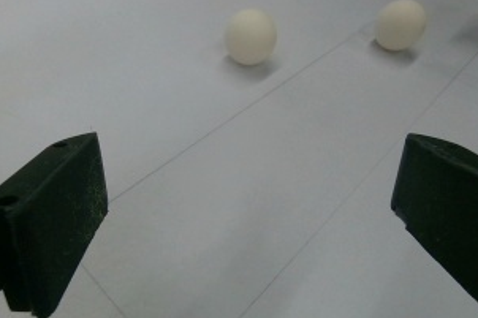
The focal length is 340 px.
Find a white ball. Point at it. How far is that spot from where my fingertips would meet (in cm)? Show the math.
Where the fingertips would meet: pixel (242, 165), depth ≈ 10.8 cm
White ball: pixel (252, 29), depth ≈ 24.5 cm
Ahead = object depth - fingertip depth = 24.5 - 10.8 = 13.7 cm
Right of the fingertips ≈ 1.3 cm
Down from the fingertips ≈ -10.4 cm
Straight-line distance = sqrt(ahead^2 + right^2 + down^2) = sqrt(13.7^2 + 1.3^2 + (-10.4)^2) = 17.2 cm
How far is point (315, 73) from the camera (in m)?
0.274
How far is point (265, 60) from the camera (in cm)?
27.9
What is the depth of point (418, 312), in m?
0.163
